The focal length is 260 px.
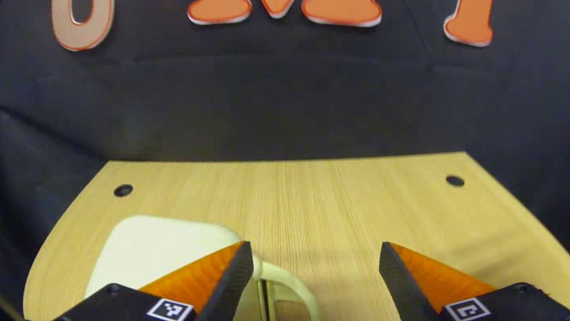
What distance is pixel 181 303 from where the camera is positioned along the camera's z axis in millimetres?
71

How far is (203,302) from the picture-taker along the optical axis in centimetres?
7.8

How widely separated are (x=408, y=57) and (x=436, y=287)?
470mm

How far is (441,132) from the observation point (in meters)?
0.512

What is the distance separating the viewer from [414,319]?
0.235 feet

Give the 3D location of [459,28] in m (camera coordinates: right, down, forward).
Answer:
(0.325, -0.281, 0.337)

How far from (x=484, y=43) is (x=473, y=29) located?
1.53 inches

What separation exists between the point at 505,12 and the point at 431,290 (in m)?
0.547

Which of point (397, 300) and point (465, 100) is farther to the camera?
point (465, 100)

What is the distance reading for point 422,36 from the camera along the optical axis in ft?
1.240

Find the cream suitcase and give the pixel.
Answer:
(156, 255)

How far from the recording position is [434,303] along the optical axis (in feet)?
0.221

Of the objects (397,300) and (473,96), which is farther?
(473,96)

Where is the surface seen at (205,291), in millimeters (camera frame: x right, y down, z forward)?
(-33, 59, 86)

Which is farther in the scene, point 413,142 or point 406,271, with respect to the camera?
point 413,142

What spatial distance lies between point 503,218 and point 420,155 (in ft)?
0.965

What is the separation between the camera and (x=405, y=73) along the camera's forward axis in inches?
17.04

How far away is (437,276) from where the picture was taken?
8.5 cm
